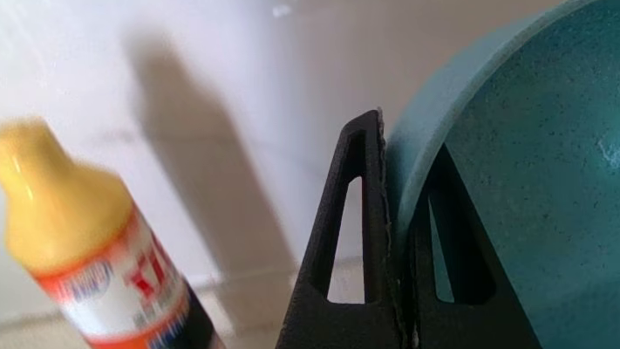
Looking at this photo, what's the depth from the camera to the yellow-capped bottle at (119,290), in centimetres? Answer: It's 26 centimetres away.
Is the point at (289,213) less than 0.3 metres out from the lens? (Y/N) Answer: N
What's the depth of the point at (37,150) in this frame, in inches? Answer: About 9 inches from the camera.
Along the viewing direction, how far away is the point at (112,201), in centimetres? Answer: It's roughly 26 centimetres from the lens.
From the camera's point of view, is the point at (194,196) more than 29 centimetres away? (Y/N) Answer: Y
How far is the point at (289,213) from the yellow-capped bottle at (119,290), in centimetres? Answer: It comes to 15 centimetres.
